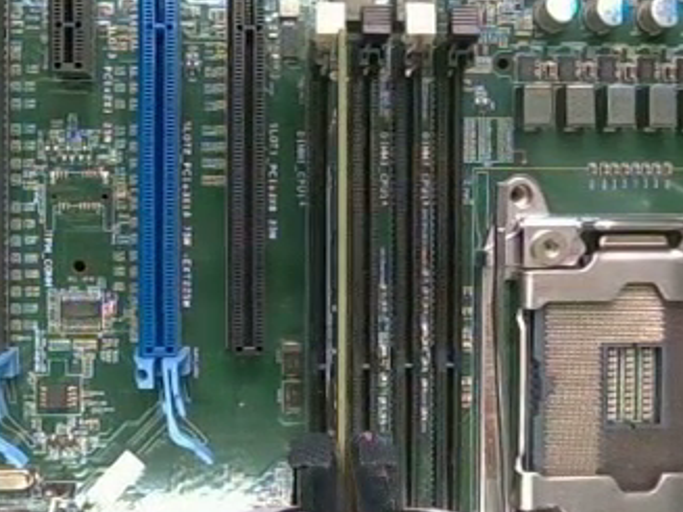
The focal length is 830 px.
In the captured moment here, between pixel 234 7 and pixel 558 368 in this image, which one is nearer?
pixel 234 7

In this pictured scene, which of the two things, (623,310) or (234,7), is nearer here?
(234,7)

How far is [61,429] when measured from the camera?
0.638 ft

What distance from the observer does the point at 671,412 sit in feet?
0.693

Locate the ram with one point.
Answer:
(341, 241)

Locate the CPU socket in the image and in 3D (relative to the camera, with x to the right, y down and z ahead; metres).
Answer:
[636, 379], at (0.072, 0.030, 0.210)

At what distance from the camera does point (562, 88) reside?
0.199 meters

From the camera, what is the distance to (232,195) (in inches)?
7.59

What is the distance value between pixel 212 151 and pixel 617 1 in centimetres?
10.3

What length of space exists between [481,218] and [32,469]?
12.3 cm

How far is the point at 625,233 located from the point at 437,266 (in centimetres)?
4.8

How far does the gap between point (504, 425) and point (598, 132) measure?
0.247ft

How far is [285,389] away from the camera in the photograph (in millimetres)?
201

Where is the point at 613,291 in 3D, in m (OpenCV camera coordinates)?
(0.065, 0.008, 0.204)

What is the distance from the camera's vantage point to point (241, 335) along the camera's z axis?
19.4 centimetres

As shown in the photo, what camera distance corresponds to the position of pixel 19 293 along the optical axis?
0.625ft

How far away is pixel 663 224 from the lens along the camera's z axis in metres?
0.206

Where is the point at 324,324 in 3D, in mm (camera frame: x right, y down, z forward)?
(-4, 16, 199)
